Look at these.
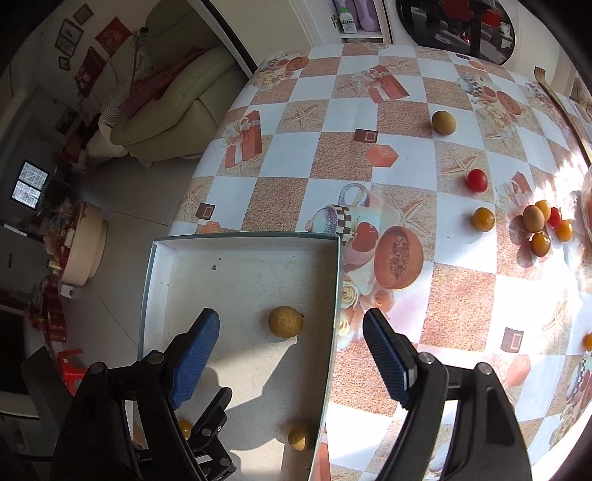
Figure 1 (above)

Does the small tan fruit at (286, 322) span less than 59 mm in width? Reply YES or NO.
YES.
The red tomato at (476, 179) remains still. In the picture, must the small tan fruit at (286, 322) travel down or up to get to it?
Up.
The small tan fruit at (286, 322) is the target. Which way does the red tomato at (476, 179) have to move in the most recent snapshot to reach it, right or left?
Left.
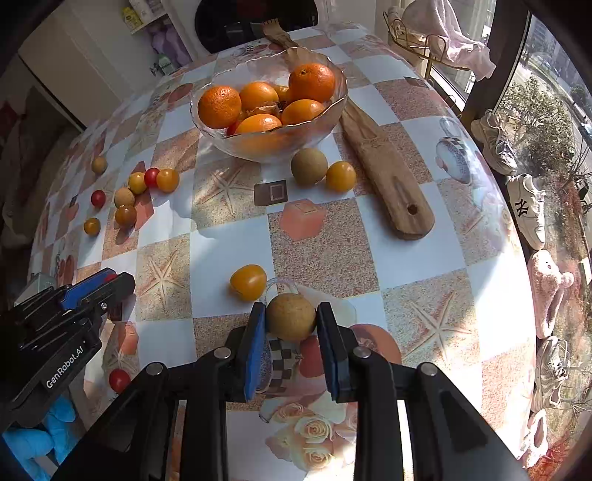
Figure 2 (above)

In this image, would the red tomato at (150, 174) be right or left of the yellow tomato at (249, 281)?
Left.
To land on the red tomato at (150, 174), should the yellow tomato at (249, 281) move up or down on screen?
Up.
